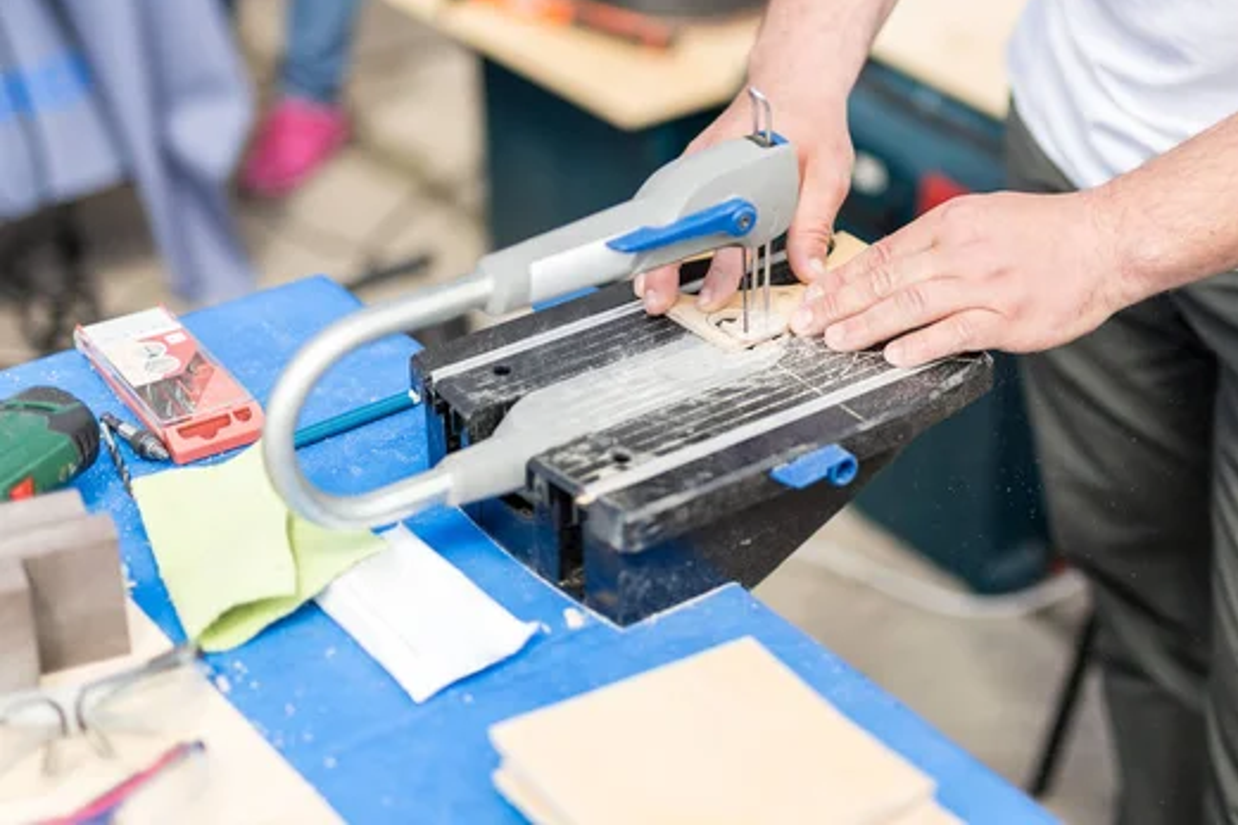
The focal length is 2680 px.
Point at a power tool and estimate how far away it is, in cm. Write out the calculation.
Pixel: (633, 395)
Edge pixels: (269, 445), (989, 360)
Apparent size = sqrt((989 - 269)^2 + (445 - 360)^2) = 725 px
True size: about 37.2 cm
Distance from the camera = focal length * true size / apparent size = 2680 * 37.2 / 725 = 137.5 cm
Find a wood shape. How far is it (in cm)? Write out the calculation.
Pixel: (759, 319)
Edge pixels: (697, 334), (866, 248)
Apparent size = sqrt((866 - 697)^2 + (334 - 248)^2) = 190 px
True size: about 10.3 cm
Distance from the camera = focal length * true size / apparent size = 2680 * 10.3 / 190 = 145.3 cm
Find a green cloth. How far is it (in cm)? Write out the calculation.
Pixel: (238, 550)
Edge pixels: (139, 507), (329, 583)
Apparent size = sqrt((329 - 139)^2 + (583 - 507)^2) = 205 px
True size: about 10.4 cm
Distance from the camera = focal length * true size / apparent size = 2680 * 10.4 / 205 = 136.0 cm
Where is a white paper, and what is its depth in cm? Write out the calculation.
Pixel: (421, 616)
Edge pixels: (338, 578), (512, 655)
Apparent size = sqrt((512 - 338)^2 + (655 - 578)^2) = 190 px
True size: about 9.4 cm
Distance from the camera = focal length * true size / apparent size = 2680 * 9.4 / 190 = 132.6 cm
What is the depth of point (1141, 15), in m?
1.61
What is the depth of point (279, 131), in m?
3.13
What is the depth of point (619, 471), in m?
1.33
